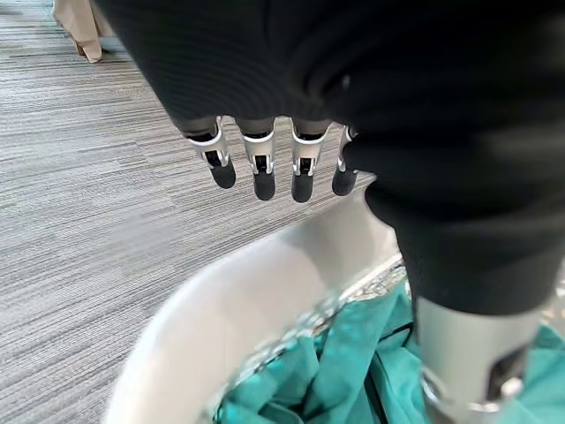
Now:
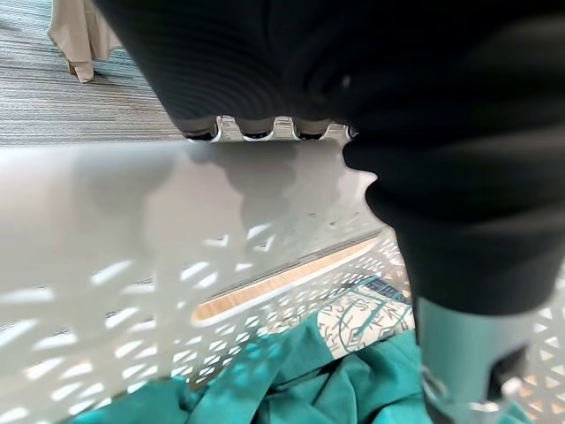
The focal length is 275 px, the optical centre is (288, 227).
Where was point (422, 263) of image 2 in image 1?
on the gripper
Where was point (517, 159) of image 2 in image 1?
on the gripper
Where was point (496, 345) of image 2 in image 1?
moved
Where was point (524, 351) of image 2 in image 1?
on the gripper
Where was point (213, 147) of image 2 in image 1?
on the gripper
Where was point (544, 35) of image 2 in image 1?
on the gripper
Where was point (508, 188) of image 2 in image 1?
on the gripper
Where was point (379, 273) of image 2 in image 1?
hidden
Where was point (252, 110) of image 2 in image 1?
on the gripper
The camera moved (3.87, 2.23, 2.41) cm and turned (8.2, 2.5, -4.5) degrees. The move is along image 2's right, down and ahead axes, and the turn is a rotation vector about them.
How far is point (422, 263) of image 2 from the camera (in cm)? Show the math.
Same point in image 1: it moves with the camera, so can't triangulate
Depth ≈ 7.1 cm
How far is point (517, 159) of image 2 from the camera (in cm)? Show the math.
Same point in image 1: it moves with the camera, so can't triangulate
Depth ≈ 4.8 cm
